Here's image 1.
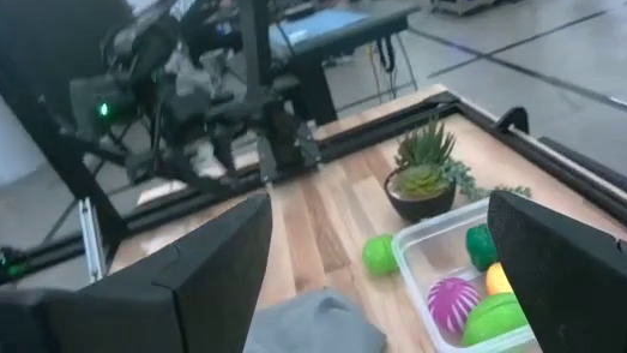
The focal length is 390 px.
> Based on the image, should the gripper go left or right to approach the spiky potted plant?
right
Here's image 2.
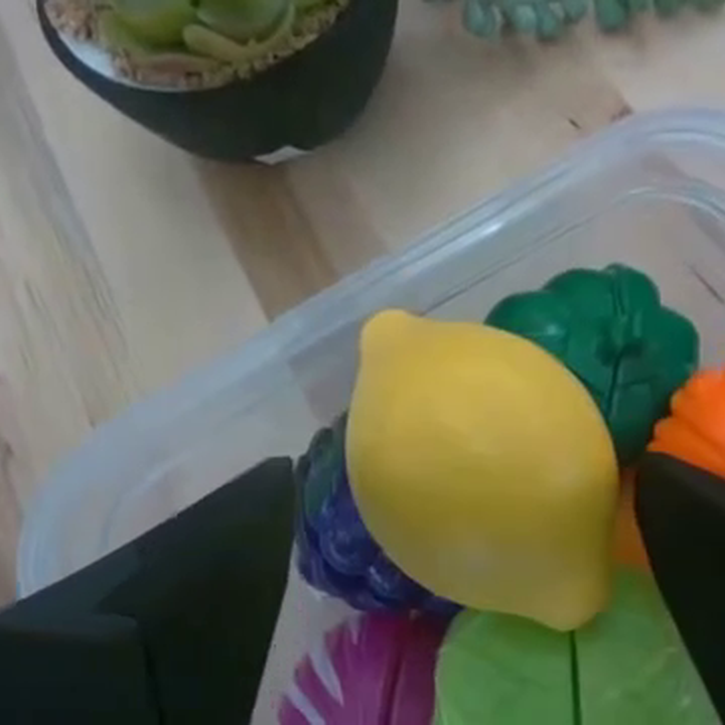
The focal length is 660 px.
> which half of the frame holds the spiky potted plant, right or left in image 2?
left
